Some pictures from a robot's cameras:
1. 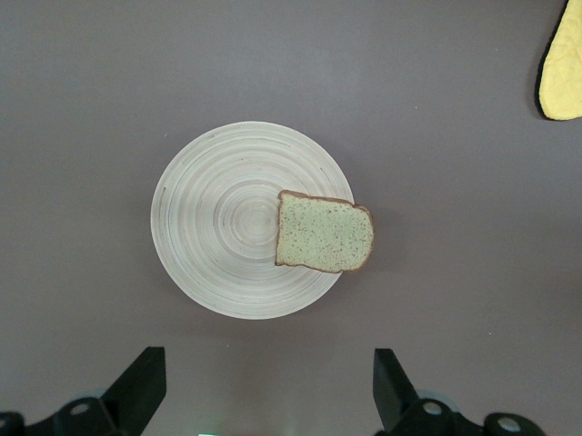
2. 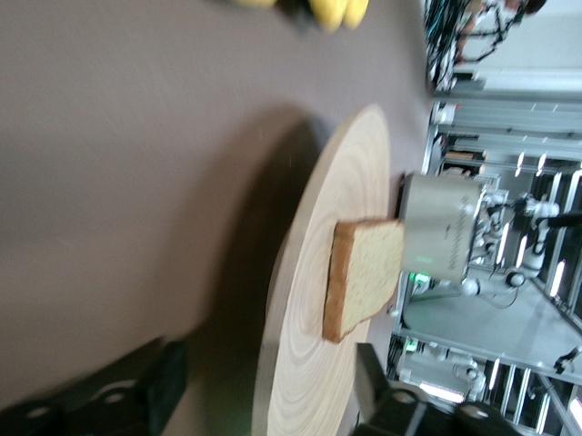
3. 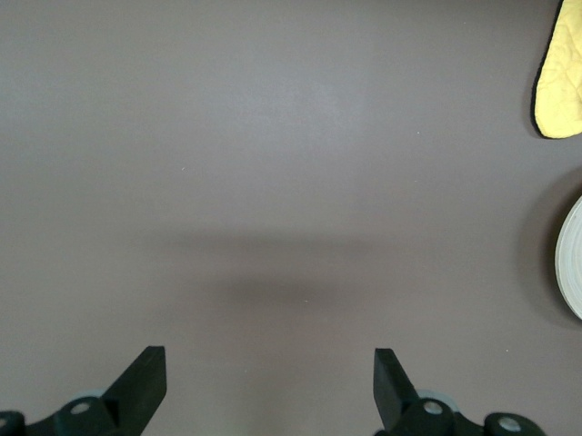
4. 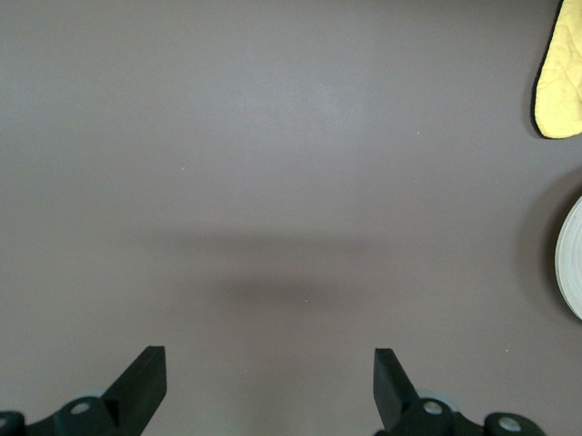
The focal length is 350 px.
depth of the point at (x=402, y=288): 58.7cm.
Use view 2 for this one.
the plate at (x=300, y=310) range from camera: 21.9cm.
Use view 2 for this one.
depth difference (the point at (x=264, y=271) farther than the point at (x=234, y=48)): 6.8cm.
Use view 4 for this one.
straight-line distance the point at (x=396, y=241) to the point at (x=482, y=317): 20.6cm.
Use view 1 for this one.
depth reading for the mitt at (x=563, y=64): 50.0cm.
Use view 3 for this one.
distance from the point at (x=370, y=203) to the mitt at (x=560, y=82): 33.6cm.
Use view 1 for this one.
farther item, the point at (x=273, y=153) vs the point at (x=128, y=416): The point at (x=273, y=153).
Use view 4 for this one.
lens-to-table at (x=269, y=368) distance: 60.4cm.
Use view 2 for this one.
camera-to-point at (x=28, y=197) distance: 8.9cm.
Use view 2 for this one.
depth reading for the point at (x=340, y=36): 28.3cm.
